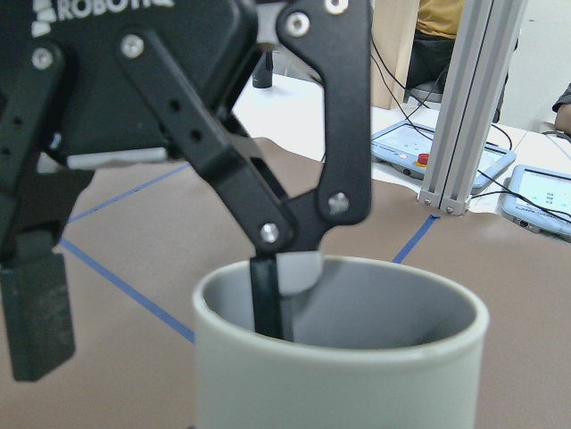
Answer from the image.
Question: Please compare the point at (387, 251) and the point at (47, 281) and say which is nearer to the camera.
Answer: point at (47, 281)

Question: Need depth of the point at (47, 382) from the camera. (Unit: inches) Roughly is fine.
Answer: 14

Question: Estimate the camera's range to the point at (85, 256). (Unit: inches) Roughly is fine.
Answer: 20

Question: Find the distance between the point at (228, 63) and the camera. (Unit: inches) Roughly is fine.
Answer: 4

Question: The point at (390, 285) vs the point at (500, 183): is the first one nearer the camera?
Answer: yep

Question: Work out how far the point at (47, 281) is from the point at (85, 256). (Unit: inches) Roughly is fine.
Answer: 16

